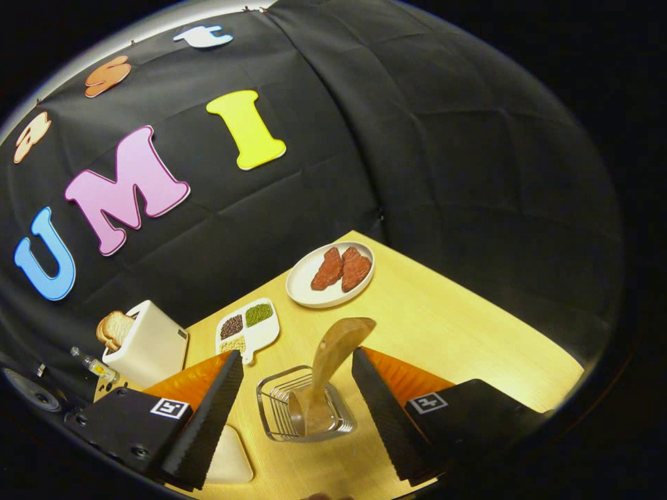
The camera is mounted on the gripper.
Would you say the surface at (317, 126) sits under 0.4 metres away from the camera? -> Nope
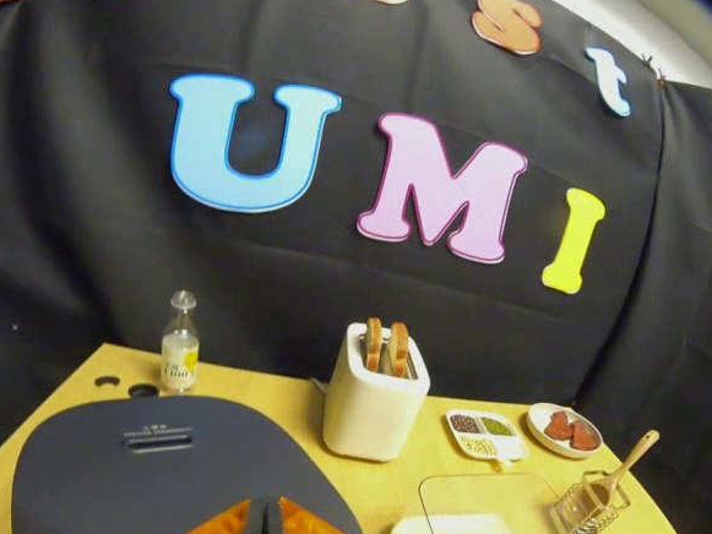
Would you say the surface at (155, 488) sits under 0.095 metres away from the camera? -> Nope
